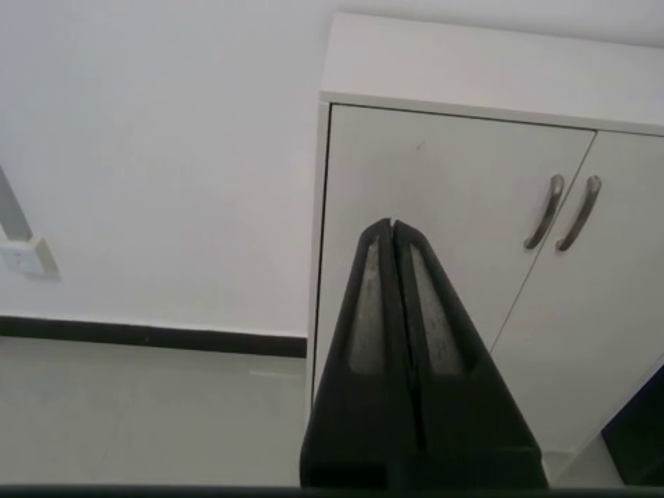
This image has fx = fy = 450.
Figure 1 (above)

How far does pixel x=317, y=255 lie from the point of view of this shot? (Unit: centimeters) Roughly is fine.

46 cm

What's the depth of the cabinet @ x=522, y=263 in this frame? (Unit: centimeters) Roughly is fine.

47 cm

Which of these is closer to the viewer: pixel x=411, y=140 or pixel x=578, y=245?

pixel x=411, y=140

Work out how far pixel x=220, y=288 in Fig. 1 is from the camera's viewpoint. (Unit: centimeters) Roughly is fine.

89 cm

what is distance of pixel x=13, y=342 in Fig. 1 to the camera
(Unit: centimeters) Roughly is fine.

100 cm

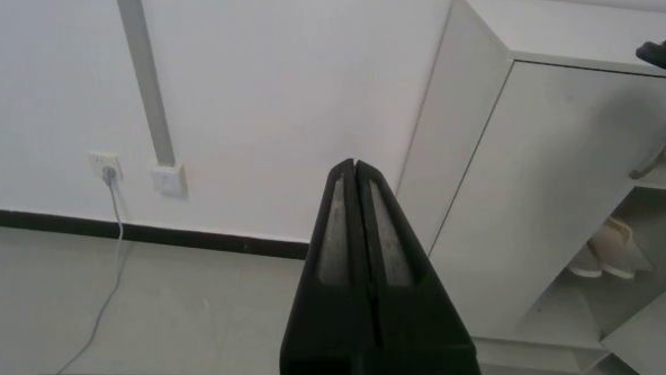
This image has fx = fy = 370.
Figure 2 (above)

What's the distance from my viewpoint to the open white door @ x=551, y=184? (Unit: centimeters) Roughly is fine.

49 cm

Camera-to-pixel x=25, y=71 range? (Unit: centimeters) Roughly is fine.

70 cm

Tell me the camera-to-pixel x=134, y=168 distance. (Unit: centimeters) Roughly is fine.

84 cm

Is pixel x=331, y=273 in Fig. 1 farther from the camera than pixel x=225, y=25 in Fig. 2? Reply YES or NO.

NO

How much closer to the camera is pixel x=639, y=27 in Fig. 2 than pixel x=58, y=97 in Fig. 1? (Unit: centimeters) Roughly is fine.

17 cm

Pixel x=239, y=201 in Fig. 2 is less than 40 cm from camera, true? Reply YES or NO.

NO

